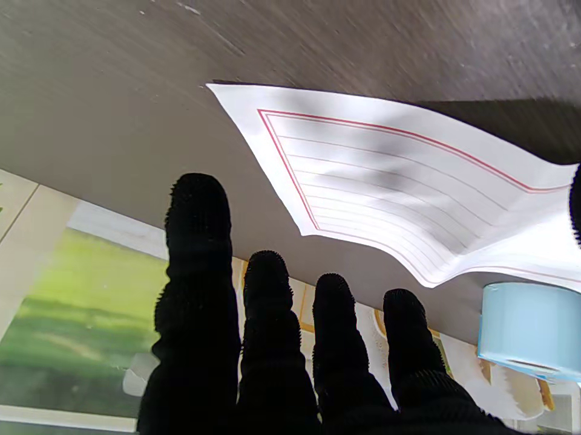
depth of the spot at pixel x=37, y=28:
13.9 centimetres
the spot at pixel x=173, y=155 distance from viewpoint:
21.5 centimetres
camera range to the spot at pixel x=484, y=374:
81.5 centimetres
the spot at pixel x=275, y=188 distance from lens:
21.3 centimetres
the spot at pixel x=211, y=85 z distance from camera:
13.5 centimetres
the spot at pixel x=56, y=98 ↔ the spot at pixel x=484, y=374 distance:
101.1 centimetres
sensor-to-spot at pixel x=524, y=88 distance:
9.1 centimetres
